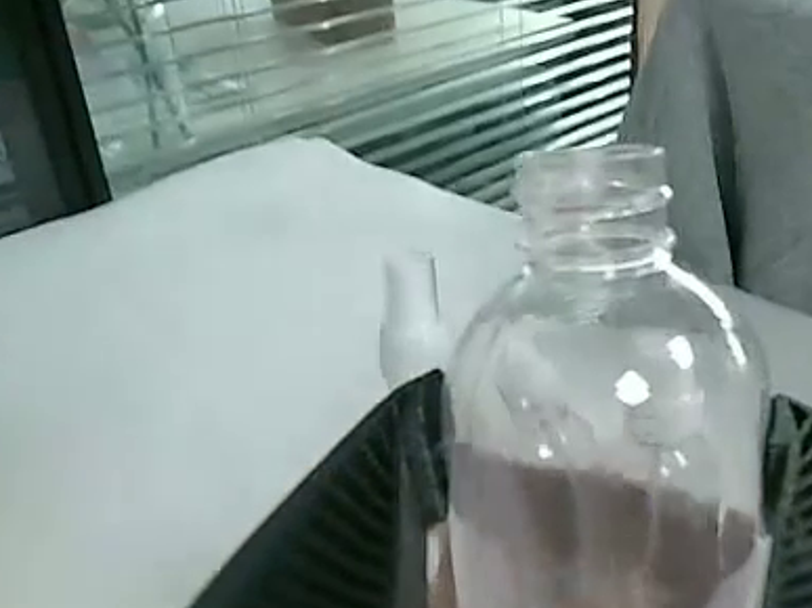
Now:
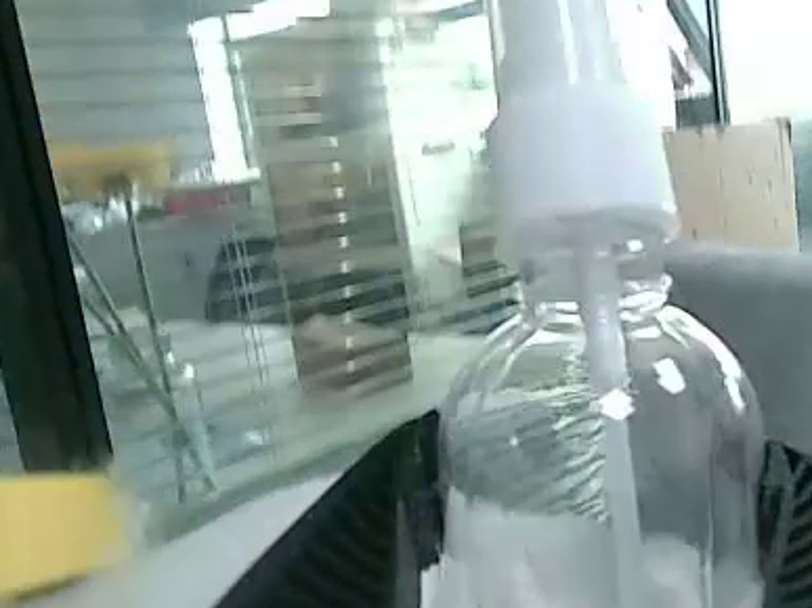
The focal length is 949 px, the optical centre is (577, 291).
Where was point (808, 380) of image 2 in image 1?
out of view
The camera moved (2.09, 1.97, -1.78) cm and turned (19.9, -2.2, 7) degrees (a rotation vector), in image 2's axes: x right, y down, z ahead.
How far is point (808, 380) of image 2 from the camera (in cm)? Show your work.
In image 1: out of view, so can't triangulate
Estimated depth: about 51.4 cm
